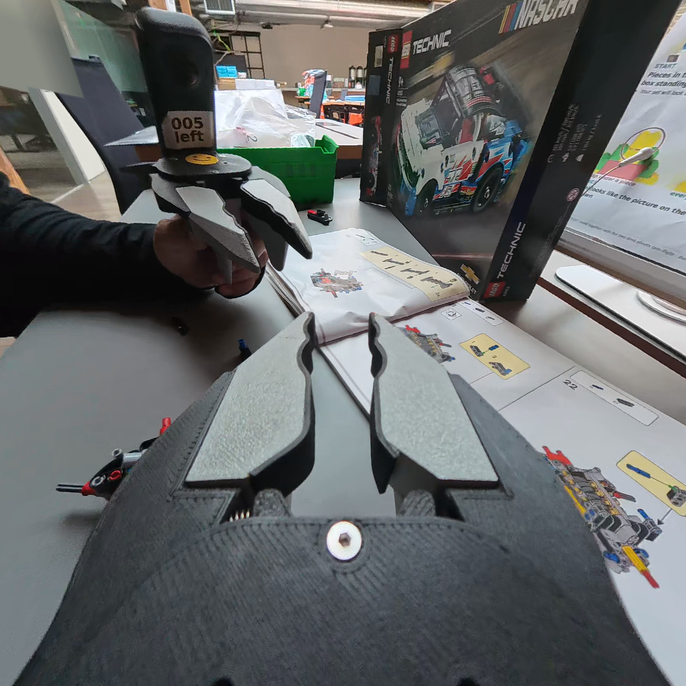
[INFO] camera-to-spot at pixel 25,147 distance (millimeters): 3665
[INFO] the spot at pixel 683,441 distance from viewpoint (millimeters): 198
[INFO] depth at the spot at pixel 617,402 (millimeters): 223
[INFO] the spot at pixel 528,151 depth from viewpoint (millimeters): 241
